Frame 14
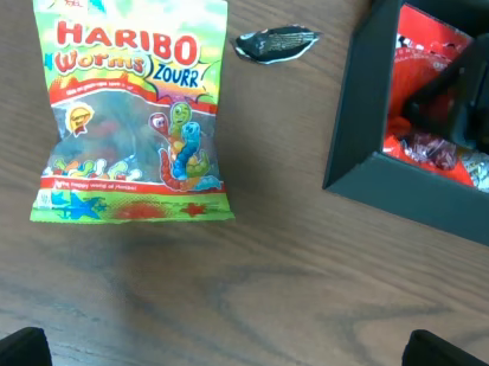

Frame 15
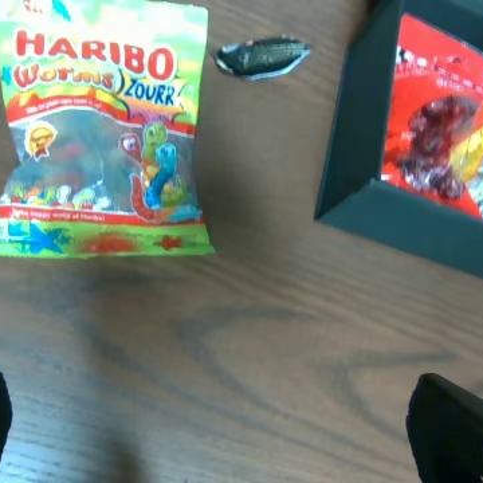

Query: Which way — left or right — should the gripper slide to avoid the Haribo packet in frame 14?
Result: Right
